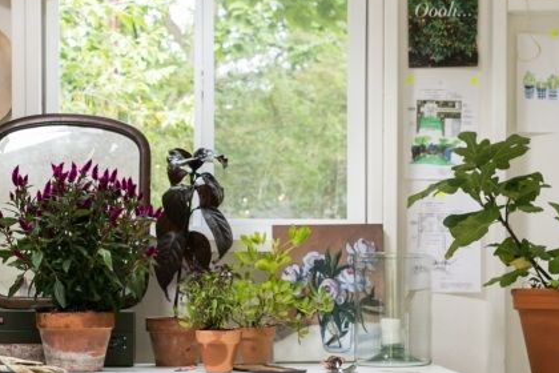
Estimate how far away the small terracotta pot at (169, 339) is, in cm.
359.2
